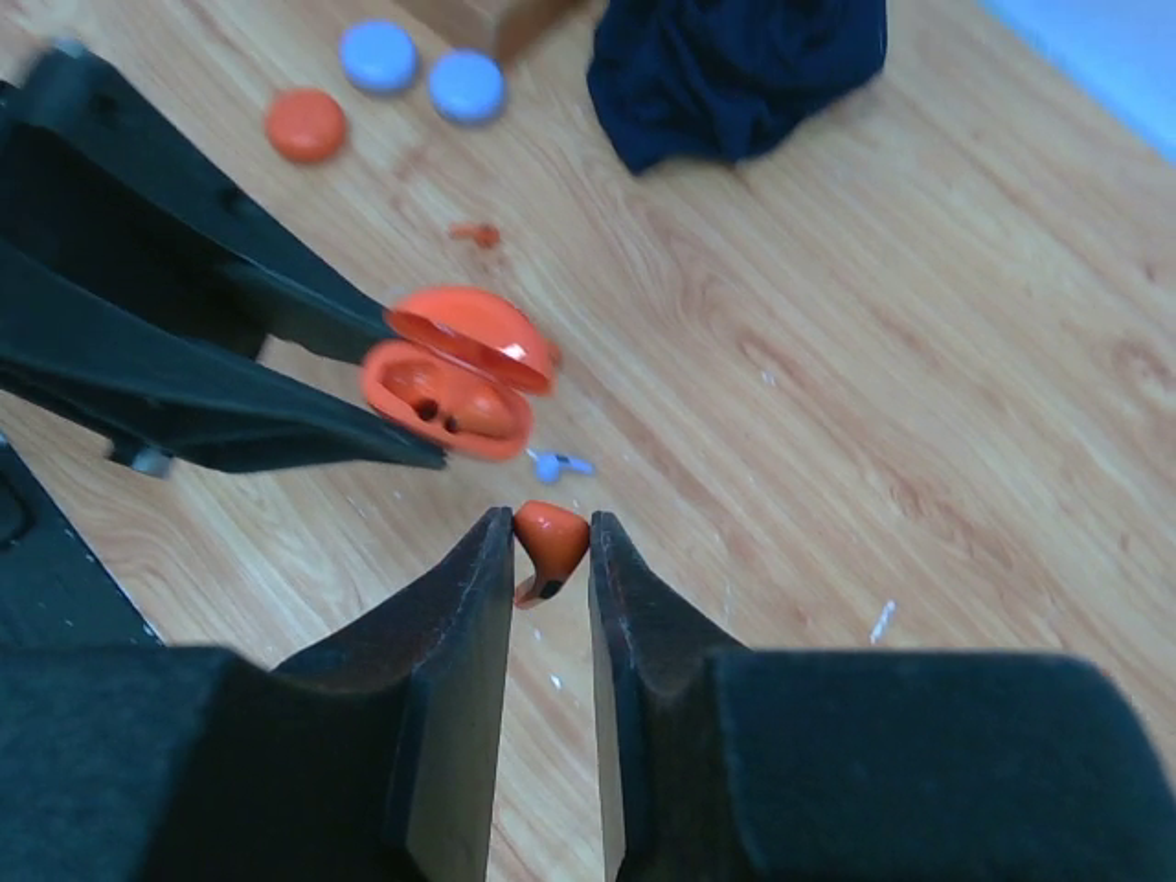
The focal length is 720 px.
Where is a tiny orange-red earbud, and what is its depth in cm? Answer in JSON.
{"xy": [554, 533], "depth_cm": 14.0}
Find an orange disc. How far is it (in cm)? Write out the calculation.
Pixel: (304, 120)
Edge pixels: (265, 125), (346, 125)
Apparent size = 346 − 265 = 81 px
True size ≈ 4.9 cm
Distance from the camera = focal length × true size / apparent size = 720 × 4.9 / 81 = 43.6 cm
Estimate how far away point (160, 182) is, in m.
0.170
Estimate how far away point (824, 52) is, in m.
0.428
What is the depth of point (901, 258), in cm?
47.3
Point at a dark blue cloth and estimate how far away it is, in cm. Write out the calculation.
Pixel: (691, 78)
Edge pixels: (588, 87), (857, 87)
Apparent size = 857 − 588 = 269 px
True size ≈ 17.5 cm
Distance from the camera = focal length × true size / apparent size = 720 × 17.5 / 269 = 46.8 cm
